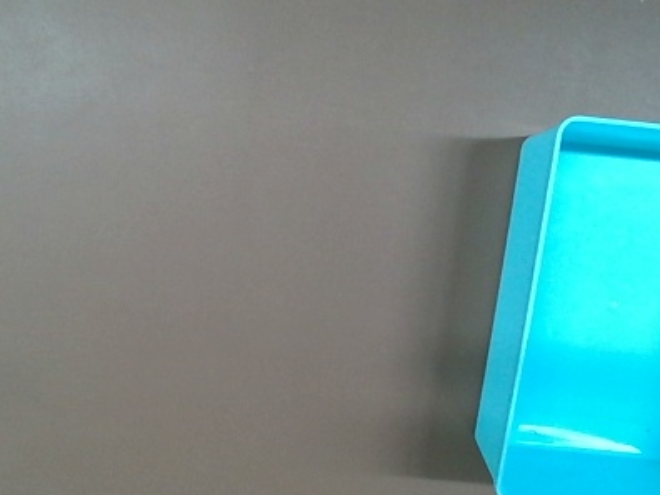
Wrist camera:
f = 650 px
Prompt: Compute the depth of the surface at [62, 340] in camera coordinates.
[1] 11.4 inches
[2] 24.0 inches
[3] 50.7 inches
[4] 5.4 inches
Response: [2]

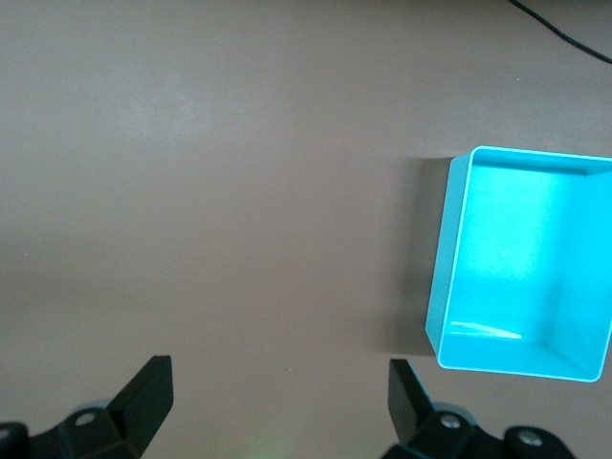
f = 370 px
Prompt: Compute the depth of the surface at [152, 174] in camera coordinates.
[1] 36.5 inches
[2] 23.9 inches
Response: [2]

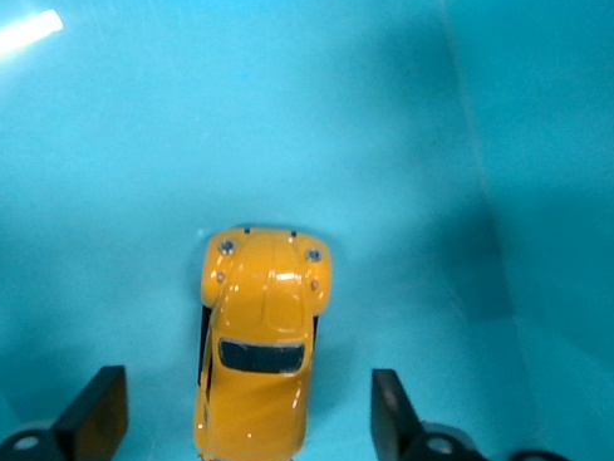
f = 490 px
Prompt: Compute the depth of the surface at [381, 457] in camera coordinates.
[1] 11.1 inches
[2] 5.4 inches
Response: [2]

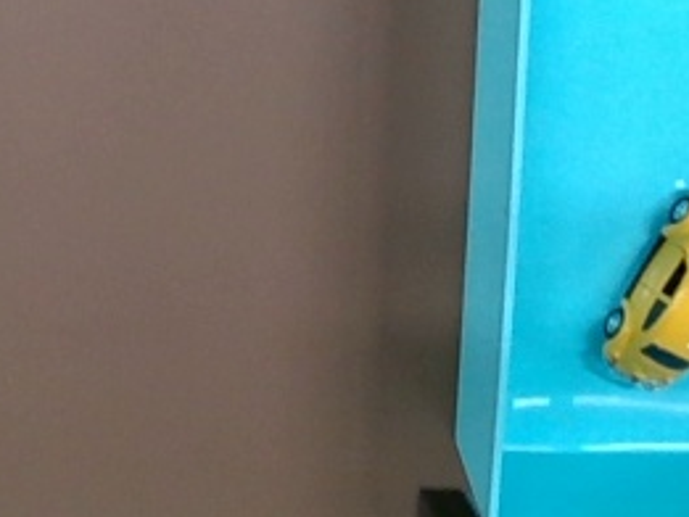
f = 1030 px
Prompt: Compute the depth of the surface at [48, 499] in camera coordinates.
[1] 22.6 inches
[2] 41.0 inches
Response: [1]

